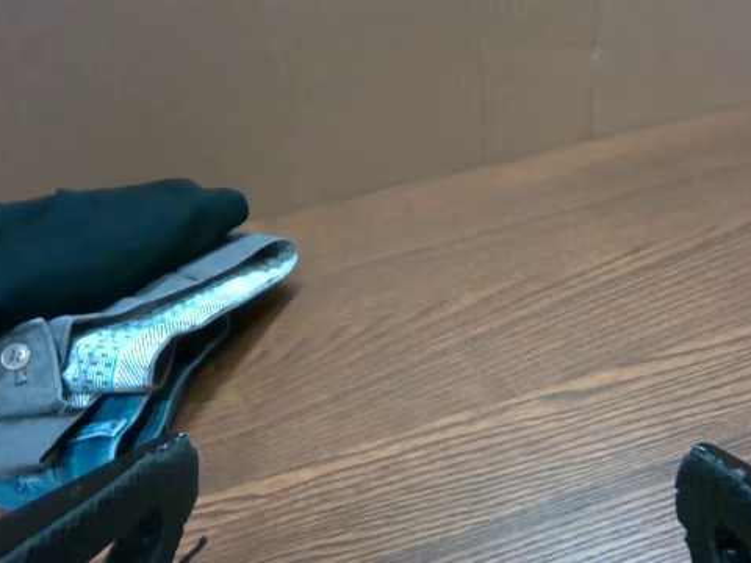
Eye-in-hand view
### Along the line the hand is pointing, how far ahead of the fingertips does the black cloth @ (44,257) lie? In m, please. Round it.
0.21 meters

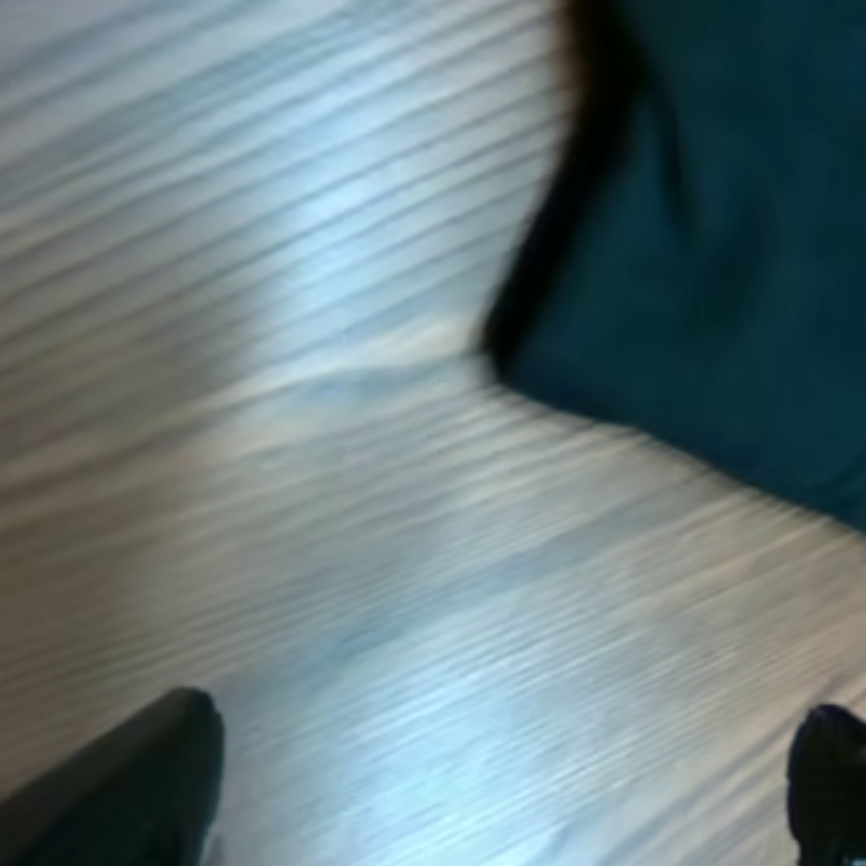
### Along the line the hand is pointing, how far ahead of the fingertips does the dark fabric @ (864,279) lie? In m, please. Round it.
0.19 meters

